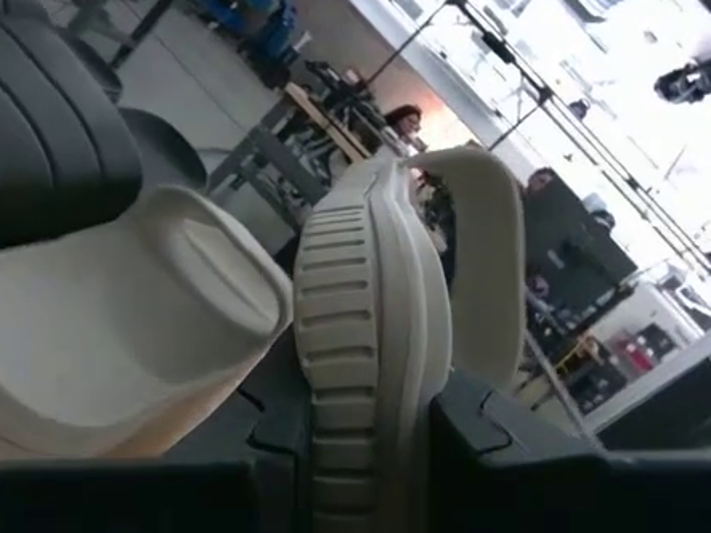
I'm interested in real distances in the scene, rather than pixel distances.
Q: I want to know how far pixel (162, 227) is from pixel (191, 312). Tell me briefly.
A: Pixel (162, 227) and pixel (191, 312) sit about 1.7 in from each other.
Q: Find a light slide. Give the pixel, then the depth in inches.
A: (371, 317), 3.3 in
Q: In this picture, how far from the camera is pixel (230, 440)? Tell me briefly.
A: The camera sees pixel (230, 440) at a depth of 2.4 in.
